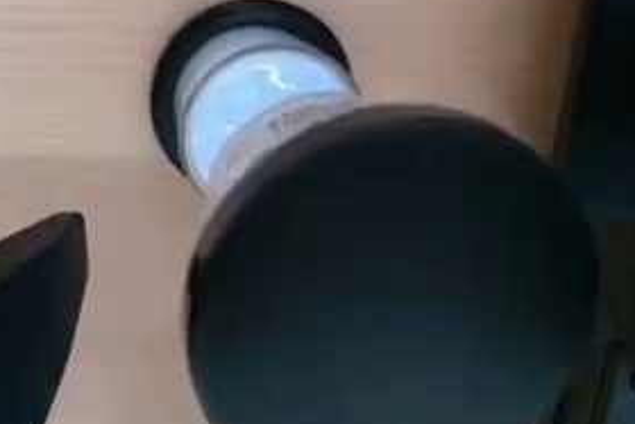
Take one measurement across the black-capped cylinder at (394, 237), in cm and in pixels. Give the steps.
Physical span ≈ 4.3 cm
Edge pixels: (190, 267), (581, 211)
Span in pixels = sqrt((581 - 190)^2 + (267 - 211)^2) = 395 px
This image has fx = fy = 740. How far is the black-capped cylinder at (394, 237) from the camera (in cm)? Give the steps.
Depth = focal length * physical span / span in pixels = 740 * 4.3 / 395 = 8.1 cm
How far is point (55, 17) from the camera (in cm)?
15.8
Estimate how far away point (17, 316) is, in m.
0.085
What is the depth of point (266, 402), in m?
0.079
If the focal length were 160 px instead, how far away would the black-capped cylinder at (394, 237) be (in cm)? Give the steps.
Depth = focal length * physical span / span in pixels = 160 * 4.3 / 395 = 1.7 cm
